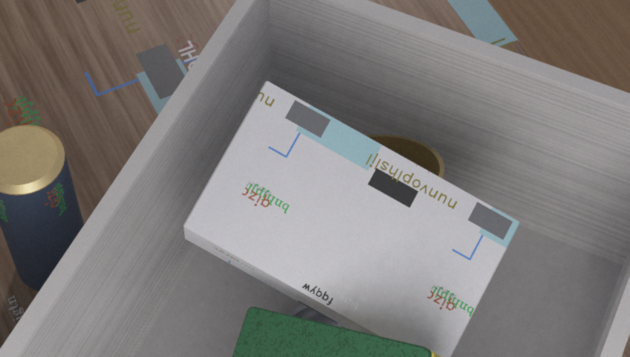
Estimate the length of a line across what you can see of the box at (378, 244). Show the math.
Actual span ~ 16.4 cm
Opposite edges: (222, 157), (479, 301)
Apparent span = sqrt((479 - 222)**2 + (301 - 157)**2) = 295 px
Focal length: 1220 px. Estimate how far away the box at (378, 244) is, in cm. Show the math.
Distance = focal length * actual span / apparent span = 1220 * 16.4 / 295 = 67.8 cm
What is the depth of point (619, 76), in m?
2.006
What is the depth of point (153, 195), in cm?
75.0
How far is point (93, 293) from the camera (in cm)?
71.6
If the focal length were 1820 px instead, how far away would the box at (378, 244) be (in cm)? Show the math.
Distance = focal length * actual span / apparent span = 1820 * 16.4 / 295 = 101.2 cm
